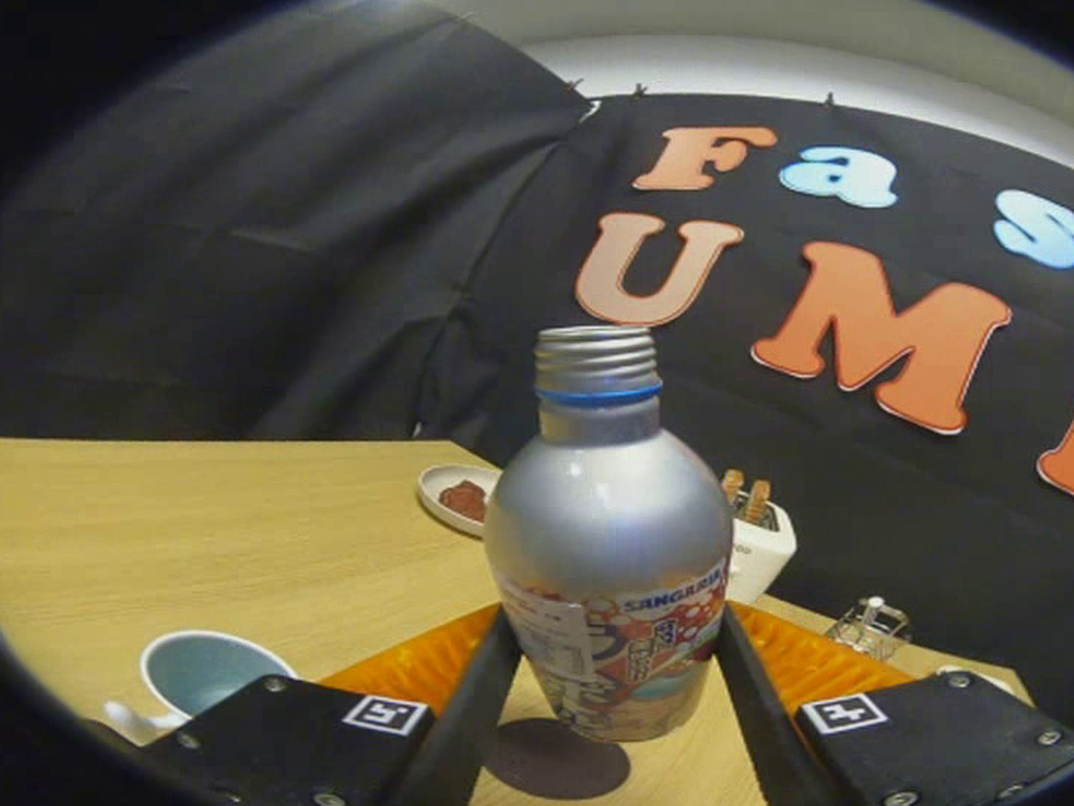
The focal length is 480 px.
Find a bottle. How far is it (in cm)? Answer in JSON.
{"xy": [609, 510], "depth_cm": 10.0}
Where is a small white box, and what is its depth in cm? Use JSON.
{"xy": [765, 547], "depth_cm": 42.4}
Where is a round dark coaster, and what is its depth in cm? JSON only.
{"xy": [556, 765], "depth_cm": 24.0}
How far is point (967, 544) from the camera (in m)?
0.56
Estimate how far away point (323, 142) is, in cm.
52.6
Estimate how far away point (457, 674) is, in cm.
10.3
